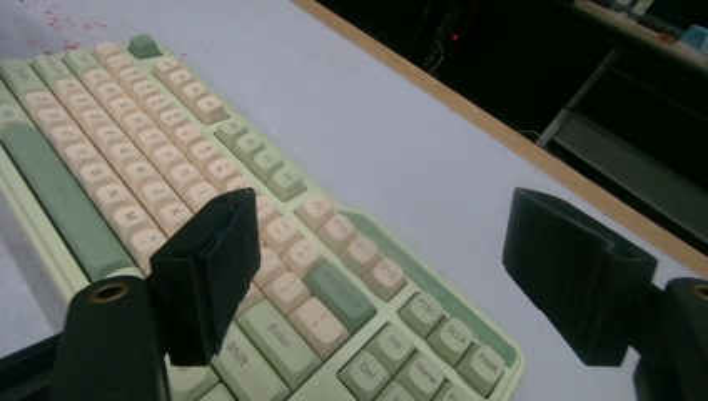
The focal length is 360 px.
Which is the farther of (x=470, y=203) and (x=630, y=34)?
(x=630, y=34)

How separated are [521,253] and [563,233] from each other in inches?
0.59

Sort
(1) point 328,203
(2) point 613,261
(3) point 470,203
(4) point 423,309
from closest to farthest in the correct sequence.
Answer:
(2) point 613,261, (4) point 423,309, (1) point 328,203, (3) point 470,203

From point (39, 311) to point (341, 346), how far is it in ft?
0.468

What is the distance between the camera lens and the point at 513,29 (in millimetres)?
1581

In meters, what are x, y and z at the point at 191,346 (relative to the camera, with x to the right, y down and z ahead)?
(-0.030, 0.028, 0.068)

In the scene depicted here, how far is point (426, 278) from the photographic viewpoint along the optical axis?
0.208 m

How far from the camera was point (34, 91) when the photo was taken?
22.8 centimetres

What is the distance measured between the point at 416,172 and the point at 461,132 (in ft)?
0.362

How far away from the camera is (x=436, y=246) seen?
0.899 feet

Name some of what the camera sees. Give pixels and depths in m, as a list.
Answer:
- keyboard (126, 159): 0.208 m

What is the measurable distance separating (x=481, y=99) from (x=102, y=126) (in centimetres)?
177.8

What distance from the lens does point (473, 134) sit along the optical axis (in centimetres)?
41.1

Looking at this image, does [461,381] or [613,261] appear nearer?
[613,261]

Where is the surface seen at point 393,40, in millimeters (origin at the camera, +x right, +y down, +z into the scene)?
(173, -689, 1568)

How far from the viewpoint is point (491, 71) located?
1.694 metres

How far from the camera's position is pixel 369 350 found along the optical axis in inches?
6.73

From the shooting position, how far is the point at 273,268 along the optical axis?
185 mm
